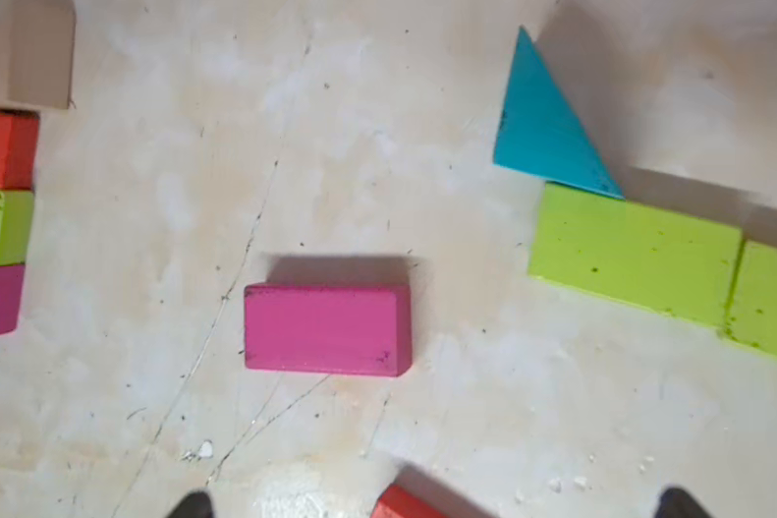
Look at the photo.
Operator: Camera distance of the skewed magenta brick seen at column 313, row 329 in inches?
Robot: About 9.3 inches.
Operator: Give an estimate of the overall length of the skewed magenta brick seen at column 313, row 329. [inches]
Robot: About 2.4 inches.
